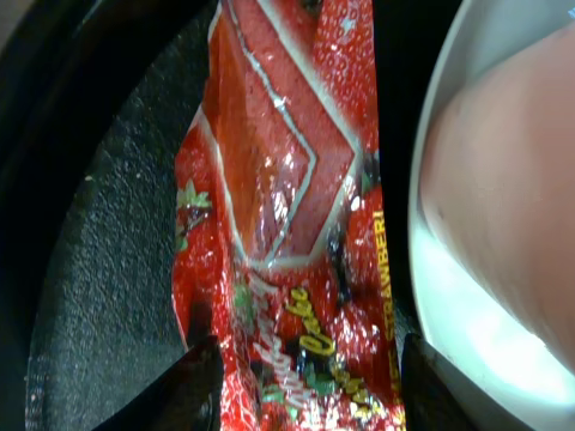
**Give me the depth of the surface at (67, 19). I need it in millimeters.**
79 mm.

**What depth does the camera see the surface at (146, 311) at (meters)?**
0.106 m.

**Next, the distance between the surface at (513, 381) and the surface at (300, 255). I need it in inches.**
3.5 in.

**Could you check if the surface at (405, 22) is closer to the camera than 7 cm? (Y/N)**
N.

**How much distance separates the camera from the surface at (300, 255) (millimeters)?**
83 mm.

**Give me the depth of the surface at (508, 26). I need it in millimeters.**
98 mm.

